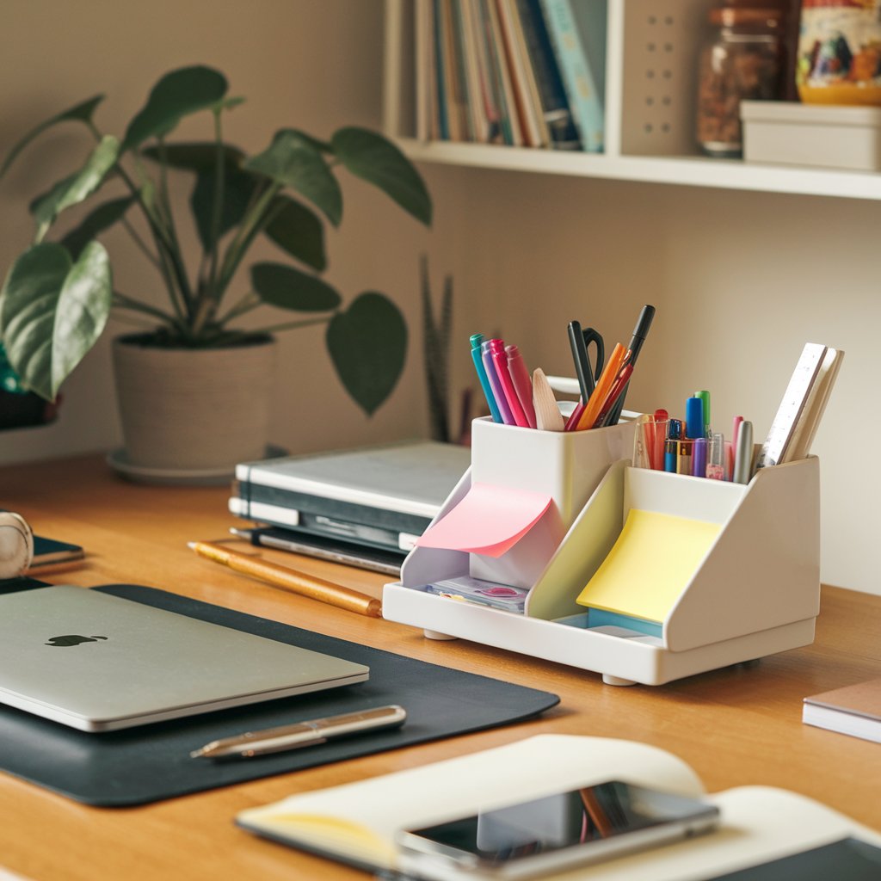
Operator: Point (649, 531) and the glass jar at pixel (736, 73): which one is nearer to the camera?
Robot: Of the two, point (649, 531) and the glass jar at pixel (736, 73), the one nearest the camera is point (649, 531).
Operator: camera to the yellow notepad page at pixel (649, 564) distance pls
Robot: Seen from the camera, the yellow notepad page at pixel (649, 564) lies at a depth of 1.37 m.
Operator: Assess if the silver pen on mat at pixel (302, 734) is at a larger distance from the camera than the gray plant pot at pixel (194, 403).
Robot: Nope
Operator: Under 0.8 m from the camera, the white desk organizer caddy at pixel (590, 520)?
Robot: Nope
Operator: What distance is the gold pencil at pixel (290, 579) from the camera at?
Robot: The camera is separated from the gold pencil at pixel (290, 579) by 1.53 m.
